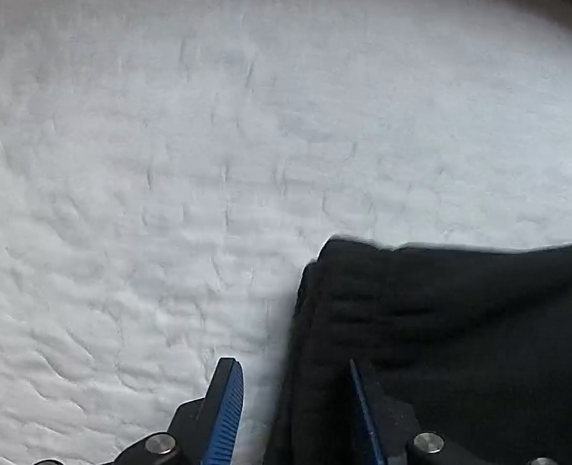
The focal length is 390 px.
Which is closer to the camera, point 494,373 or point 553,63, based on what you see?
point 494,373

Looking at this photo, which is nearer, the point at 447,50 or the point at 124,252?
the point at 124,252

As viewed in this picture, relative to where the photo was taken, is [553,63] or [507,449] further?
[553,63]

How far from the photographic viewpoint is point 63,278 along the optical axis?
0.15 meters

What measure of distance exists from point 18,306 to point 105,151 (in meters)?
0.08

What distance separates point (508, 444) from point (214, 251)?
0.14m

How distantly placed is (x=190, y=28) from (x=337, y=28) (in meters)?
0.09

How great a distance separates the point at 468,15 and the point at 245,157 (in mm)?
203

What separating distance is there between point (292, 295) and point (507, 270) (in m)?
0.09

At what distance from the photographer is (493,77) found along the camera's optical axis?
0.679 ft

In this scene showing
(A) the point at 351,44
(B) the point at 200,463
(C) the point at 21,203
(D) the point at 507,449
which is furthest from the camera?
(A) the point at 351,44

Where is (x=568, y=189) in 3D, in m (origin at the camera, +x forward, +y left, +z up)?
(0.181, -0.160, 0.028)

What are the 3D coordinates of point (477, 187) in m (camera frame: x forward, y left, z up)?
(0.174, -0.092, 0.023)

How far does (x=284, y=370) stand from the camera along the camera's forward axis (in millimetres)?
140

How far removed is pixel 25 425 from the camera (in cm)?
12.3

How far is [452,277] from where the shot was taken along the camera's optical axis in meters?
0.14

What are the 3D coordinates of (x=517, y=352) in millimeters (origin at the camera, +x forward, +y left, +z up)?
(132, -92, -46)

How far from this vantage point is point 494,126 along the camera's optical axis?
0.625 ft

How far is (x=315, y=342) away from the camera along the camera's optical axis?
130 millimetres

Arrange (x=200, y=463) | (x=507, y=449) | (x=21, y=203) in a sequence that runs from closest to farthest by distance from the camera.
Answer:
(x=200, y=463) → (x=507, y=449) → (x=21, y=203)

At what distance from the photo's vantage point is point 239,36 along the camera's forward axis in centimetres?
20.2

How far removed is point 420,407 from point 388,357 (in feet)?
0.07

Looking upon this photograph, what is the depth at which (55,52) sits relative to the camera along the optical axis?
7.66 inches
